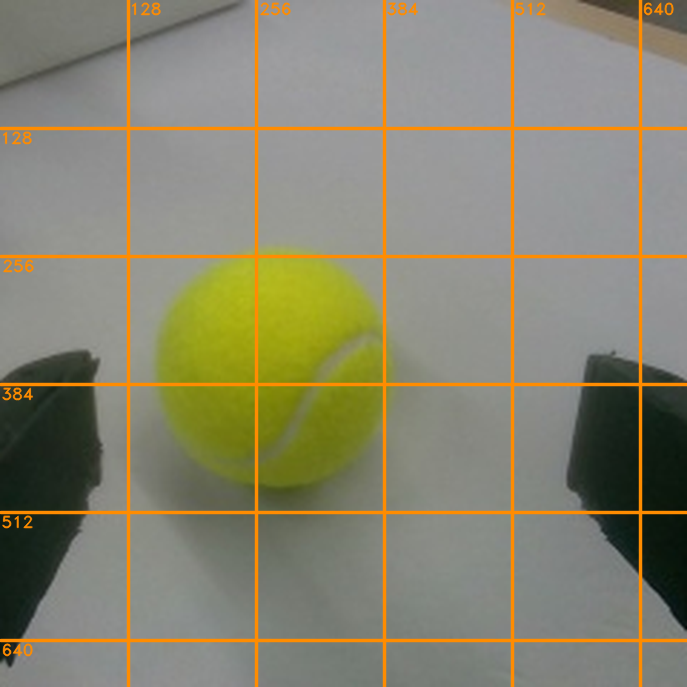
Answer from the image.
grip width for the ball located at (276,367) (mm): 64
